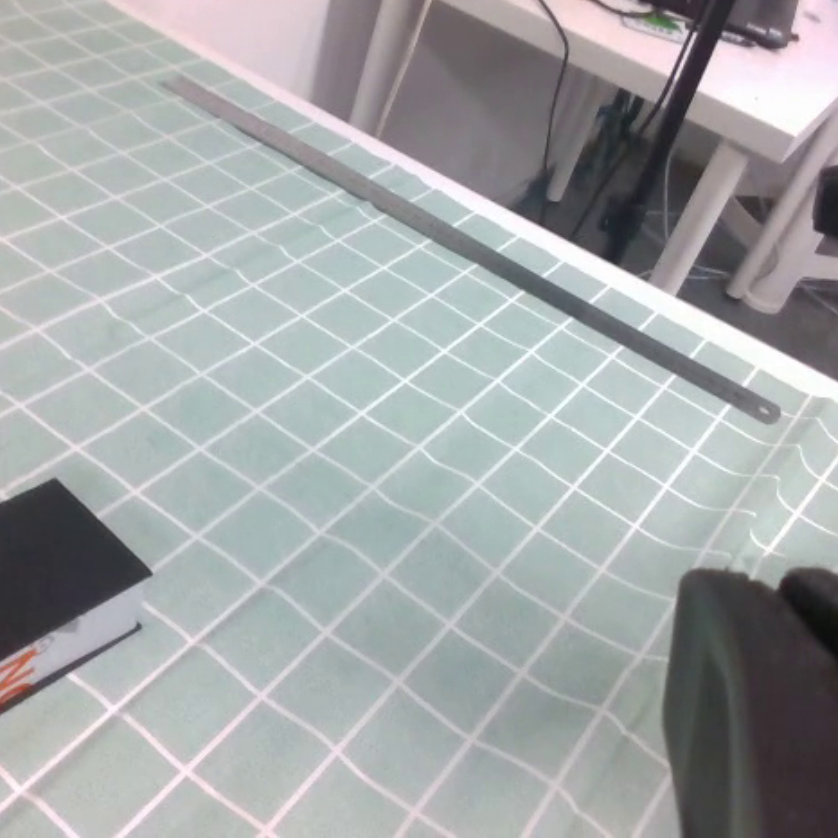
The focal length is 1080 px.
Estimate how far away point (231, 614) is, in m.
0.461
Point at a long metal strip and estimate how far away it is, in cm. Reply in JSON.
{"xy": [464, 245], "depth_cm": 72.3}
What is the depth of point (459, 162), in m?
1.636
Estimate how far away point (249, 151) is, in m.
0.758
